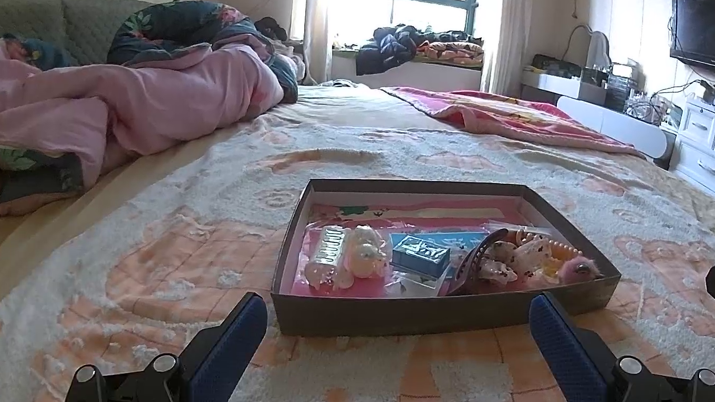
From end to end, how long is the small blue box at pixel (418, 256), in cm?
4.6 cm.
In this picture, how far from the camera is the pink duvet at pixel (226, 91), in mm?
693 mm.
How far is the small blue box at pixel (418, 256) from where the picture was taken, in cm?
25.3 cm.
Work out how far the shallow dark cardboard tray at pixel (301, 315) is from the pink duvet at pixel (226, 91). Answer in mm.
705 mm.
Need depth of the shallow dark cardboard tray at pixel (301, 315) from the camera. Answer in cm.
21.0 cm.
